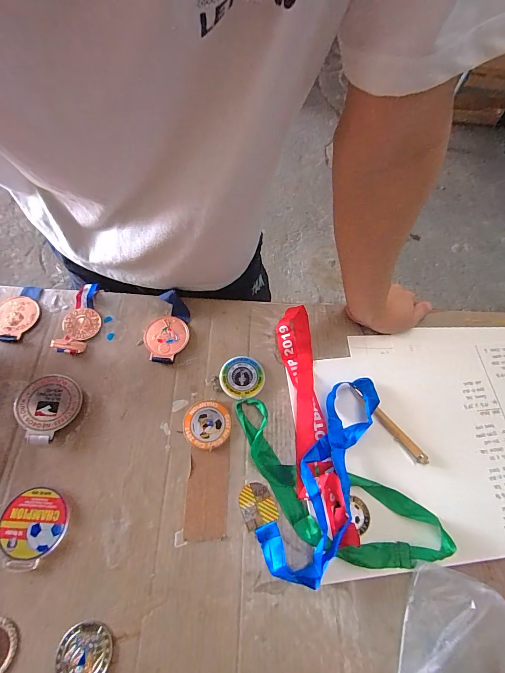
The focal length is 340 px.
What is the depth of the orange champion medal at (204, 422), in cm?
43.5
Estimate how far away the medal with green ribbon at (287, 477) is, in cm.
41.2
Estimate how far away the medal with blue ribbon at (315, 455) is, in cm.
40.9
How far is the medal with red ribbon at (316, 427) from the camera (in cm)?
43.7
